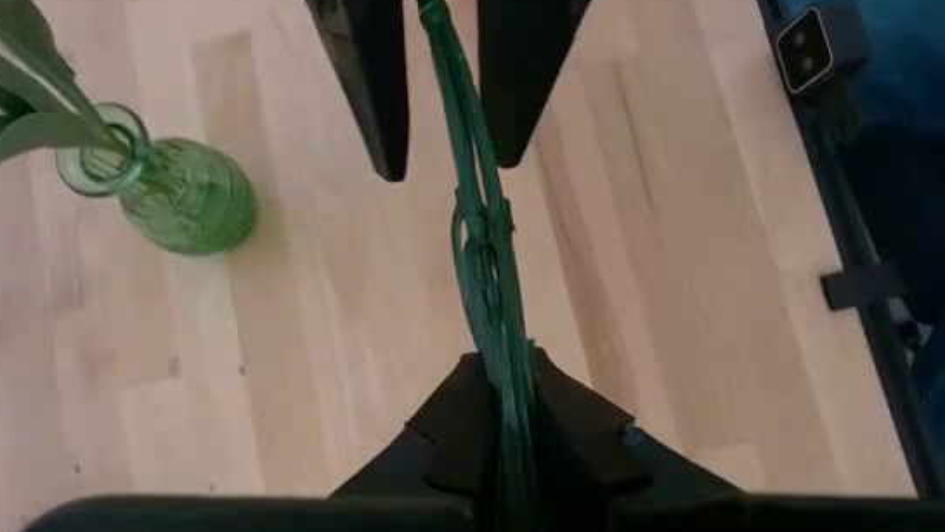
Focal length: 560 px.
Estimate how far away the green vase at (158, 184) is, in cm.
34.2
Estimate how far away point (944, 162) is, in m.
0.629
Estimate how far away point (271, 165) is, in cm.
42.0
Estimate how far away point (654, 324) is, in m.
0.386
